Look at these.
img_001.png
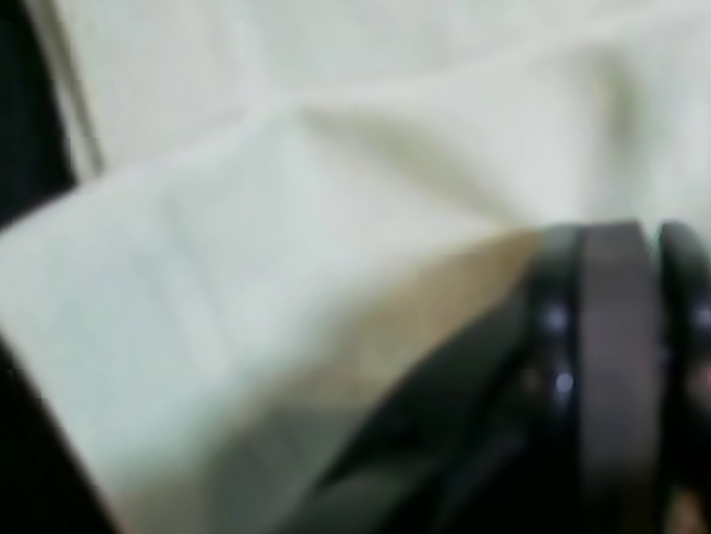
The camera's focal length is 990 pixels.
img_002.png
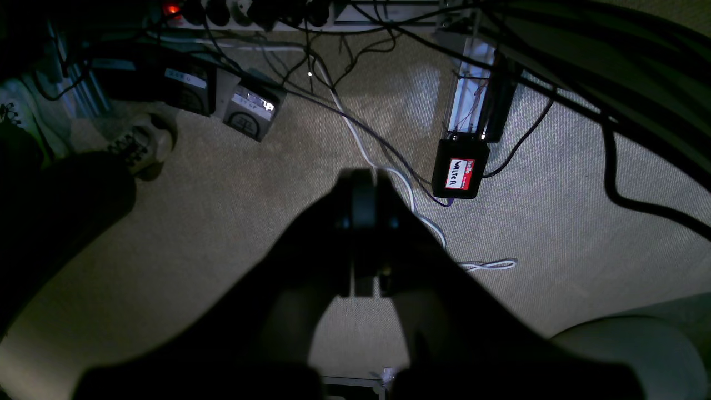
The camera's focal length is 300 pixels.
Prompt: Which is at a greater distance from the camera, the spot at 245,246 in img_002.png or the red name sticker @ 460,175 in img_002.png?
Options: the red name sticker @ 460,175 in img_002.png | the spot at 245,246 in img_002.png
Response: the spot at 245,246 in img_002.png

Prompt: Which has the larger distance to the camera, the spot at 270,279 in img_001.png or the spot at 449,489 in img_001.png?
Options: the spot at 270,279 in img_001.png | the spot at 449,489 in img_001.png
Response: the spot at 270,279 in img_001.png

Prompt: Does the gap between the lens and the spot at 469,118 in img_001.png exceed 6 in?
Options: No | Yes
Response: No

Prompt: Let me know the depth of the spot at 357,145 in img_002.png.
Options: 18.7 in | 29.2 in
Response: 29.2 in

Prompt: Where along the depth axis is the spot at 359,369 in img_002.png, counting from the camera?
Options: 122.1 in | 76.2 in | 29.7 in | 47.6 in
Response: 47.6 in

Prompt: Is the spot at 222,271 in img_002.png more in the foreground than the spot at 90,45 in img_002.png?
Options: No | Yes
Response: No

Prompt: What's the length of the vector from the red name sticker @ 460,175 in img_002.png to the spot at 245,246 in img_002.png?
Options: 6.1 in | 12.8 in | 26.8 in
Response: 26.8 in

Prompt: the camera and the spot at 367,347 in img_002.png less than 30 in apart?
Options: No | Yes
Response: No

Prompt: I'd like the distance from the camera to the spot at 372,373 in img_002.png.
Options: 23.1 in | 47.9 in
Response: 47.9 in

